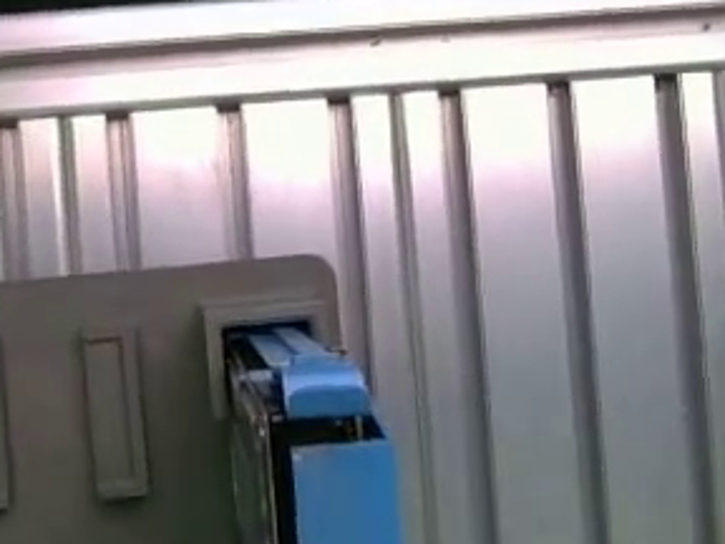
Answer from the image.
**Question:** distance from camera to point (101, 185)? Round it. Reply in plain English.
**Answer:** From where the picture was taken, point (101, 185) is about 14in away.

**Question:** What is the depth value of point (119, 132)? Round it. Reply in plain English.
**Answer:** From the viewpoint of this photo, point (119, 132) is 14in away.

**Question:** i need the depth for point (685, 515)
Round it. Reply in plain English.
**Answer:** From the viewpoint of this photo, point (685, 515) is 15in away.

